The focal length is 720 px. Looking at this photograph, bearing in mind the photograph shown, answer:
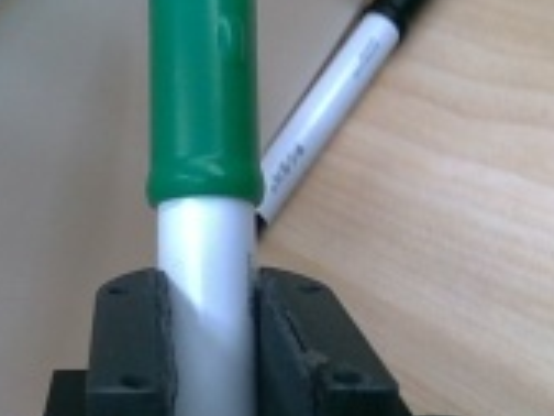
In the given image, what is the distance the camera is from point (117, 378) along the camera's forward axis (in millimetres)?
71

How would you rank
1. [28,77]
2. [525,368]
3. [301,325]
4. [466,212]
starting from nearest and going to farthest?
1. [301,325]
2. [28,77]
3. [525,368]
4. [466,212]

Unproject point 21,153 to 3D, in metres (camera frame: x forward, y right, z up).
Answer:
(0.124, -0.046, 0.010)

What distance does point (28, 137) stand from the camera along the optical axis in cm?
12.3

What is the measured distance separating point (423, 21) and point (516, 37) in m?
0.031

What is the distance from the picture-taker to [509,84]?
25.8 centimetres

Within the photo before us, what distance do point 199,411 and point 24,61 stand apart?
0.212 feet

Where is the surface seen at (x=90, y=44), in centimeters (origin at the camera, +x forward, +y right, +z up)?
(12.1, -3.2, 2.8)

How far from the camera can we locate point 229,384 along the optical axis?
90 mm

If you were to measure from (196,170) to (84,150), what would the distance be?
2.13 inches

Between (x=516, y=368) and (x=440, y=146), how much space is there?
0.246 feet

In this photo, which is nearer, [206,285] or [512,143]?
[206,285]

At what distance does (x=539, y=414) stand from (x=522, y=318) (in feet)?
0.092

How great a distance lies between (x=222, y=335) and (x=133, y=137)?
73mm

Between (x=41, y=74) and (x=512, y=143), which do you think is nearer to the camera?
(x=41, y=74)

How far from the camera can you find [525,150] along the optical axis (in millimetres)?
247

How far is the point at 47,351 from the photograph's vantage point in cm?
16.3

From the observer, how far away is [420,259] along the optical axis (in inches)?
9.19

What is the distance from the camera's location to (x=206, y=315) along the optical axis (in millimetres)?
92

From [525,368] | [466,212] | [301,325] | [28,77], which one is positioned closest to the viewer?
[301,325]

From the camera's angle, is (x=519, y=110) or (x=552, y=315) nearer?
(x=552, y=315)

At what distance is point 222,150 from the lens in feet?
0.312

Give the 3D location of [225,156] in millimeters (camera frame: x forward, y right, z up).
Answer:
(95, -7, 7)
